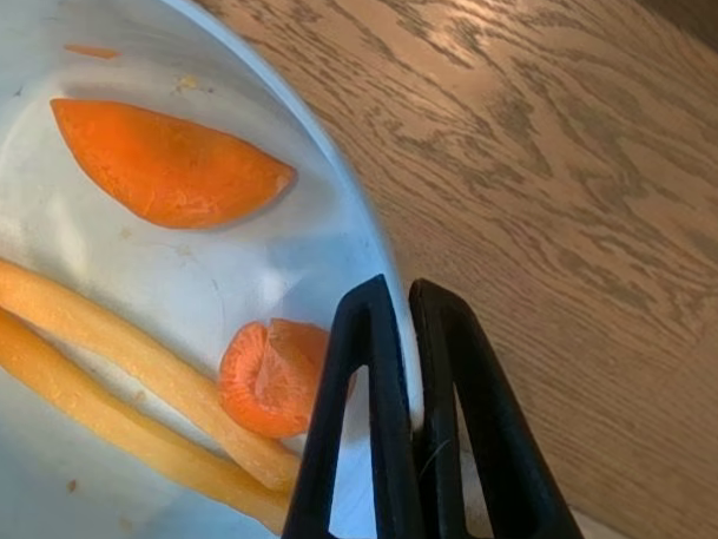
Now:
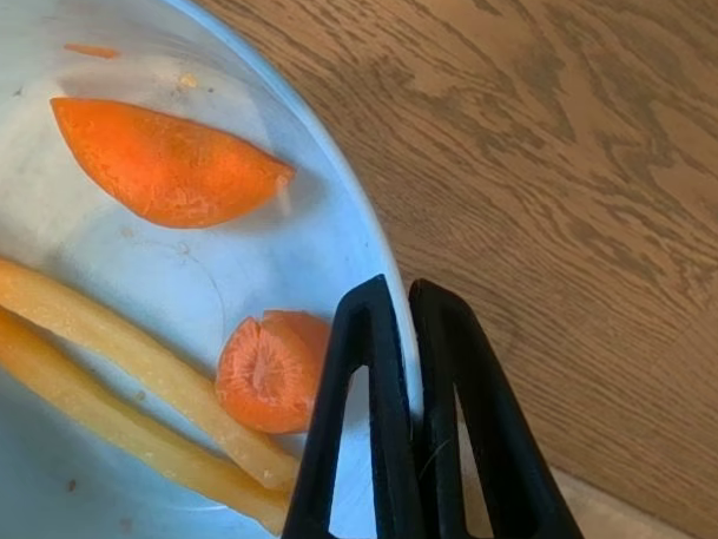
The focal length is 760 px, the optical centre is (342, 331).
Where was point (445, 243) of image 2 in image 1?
[442, 275]
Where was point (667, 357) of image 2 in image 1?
[672, 388]
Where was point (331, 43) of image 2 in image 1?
[330, 98]
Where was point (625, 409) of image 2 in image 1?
[637, 444]
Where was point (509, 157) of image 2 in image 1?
[494, 193]
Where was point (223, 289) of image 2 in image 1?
moved
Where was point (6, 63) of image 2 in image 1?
moved
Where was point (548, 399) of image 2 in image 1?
[558, 432]
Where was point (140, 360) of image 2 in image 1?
moved
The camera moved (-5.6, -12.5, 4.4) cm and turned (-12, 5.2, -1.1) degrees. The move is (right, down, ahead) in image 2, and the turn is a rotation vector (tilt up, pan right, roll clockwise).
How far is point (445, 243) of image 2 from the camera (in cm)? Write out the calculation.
Match in image 1: (442, 275)
Lens distortion: small
Corrected for the turn = (442, 275) rotated by (12, -5.2, 1.1) degrees = (377, 112)
Parallax in y = 112 - 243 = -131 px
Pixels from centre = 112 - 331 = -219 px
Depth = (focal length * move down - pixels from centre * move ahead) / parallax = (760 * (-12.5) - (-219) * 4.4) / (-131) = (-9500 - (-963.6)) / (-131) = -8536.4 / (-131) = 65.2 cm
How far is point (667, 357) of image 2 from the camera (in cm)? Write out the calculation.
Match in image 1: (672, 388)
Lens distortion: small
Corrected for the turn = (672, 388) rotated by (12, -5.2, 1.1) degrees = (595, 234)
Parallax in y = 234 - 357 = -123 px
Pixels from centre = 234 - 331 = -97 px
Depth = (focal length * move down - pixels from centre * move ahead) / parallax = (760 * (-12.5) - (-97) * 4.4) / (-123) = (-9500 - (-426.8)) / (-123) = -9073.2 / (-123) = 73.8 cm
